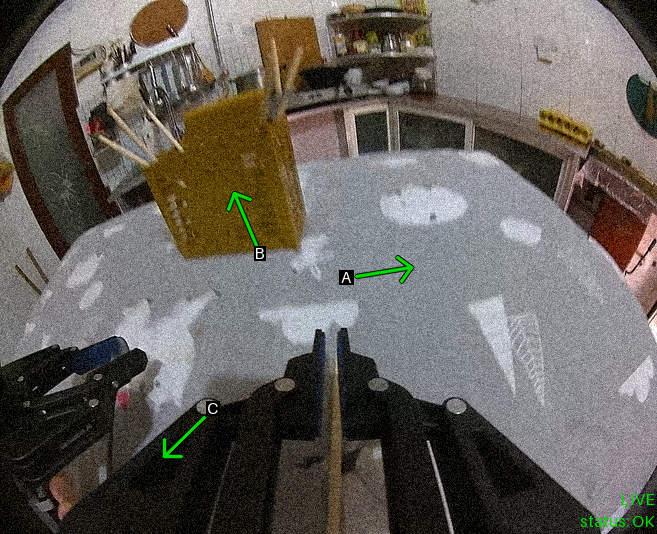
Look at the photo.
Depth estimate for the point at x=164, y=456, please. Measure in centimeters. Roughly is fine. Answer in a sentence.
I'd say 4 centimeters.
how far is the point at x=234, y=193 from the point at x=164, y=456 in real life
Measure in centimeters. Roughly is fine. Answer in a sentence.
They're about 22 centimeters apart.
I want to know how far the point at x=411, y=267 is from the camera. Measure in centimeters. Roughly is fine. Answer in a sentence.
The depth is 22 centimeters.
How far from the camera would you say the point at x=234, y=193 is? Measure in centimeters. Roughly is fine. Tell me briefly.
Roughly 22 centimeters.
